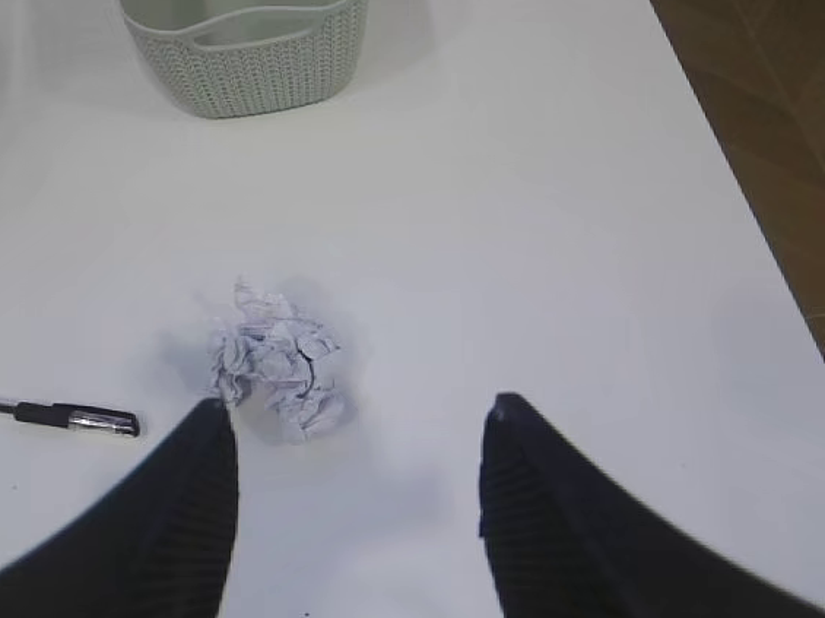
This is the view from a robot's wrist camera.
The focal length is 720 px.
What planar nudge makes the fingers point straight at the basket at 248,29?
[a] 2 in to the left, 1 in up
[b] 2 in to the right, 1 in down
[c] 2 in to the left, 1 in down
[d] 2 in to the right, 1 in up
a
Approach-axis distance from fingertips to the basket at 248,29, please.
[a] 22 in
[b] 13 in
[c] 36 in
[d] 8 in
b
